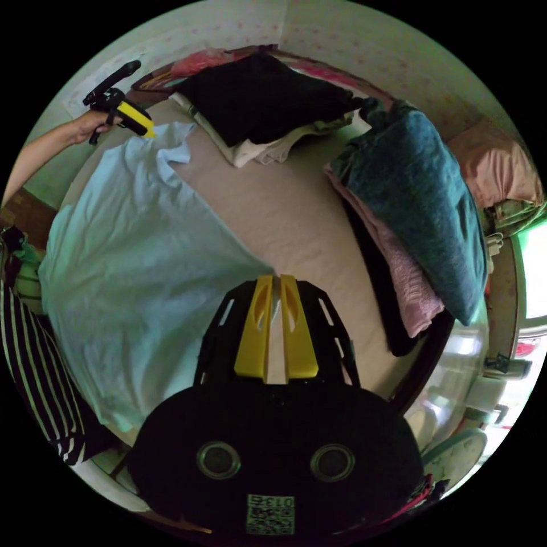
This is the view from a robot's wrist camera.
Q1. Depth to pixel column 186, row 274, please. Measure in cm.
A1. around 17.3 centimetres

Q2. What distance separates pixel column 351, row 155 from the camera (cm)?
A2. around 13.2 centimetres

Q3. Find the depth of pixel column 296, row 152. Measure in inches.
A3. around 8.4 inches

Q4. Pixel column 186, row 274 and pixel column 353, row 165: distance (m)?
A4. around 0.217 metres

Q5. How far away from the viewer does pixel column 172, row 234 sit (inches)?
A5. around 7.0 inches

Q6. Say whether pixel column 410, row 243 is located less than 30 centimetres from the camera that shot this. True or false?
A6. true

